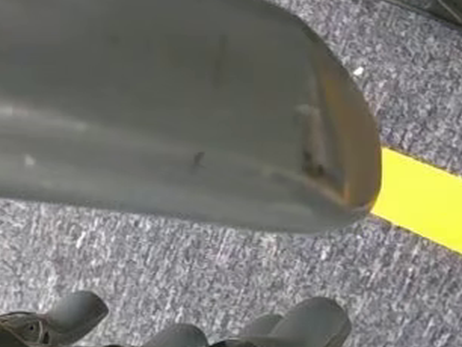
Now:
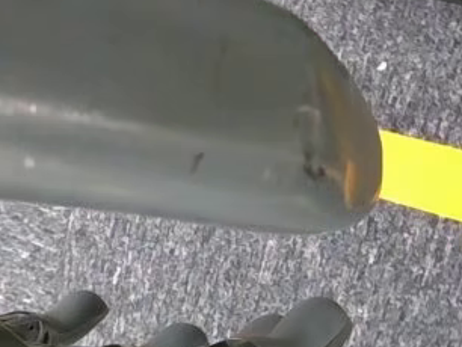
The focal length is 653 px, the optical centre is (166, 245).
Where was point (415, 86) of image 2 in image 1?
[387, 95]
